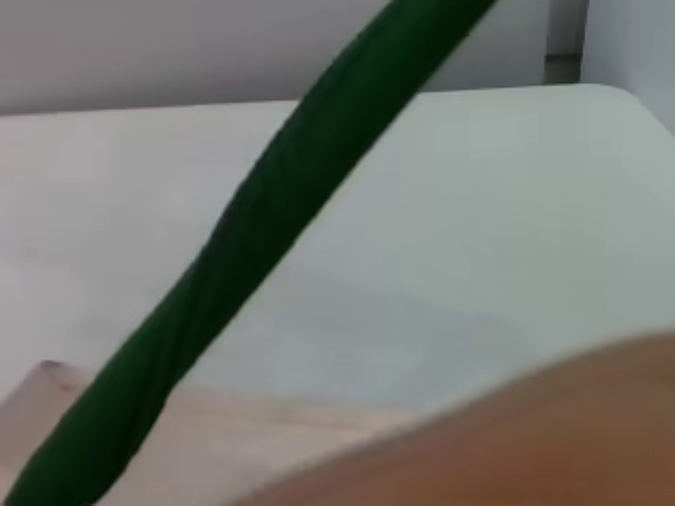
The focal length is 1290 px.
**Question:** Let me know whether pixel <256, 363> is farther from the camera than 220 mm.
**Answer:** Yes.

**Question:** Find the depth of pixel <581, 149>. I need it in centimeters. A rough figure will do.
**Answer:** 72 cm.

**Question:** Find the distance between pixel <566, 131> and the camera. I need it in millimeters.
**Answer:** 737 mm.

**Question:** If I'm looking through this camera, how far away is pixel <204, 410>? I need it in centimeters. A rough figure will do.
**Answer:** 51 cm.

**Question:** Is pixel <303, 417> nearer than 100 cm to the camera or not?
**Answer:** Yes.

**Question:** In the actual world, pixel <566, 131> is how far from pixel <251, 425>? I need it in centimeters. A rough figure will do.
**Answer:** 32 cm.

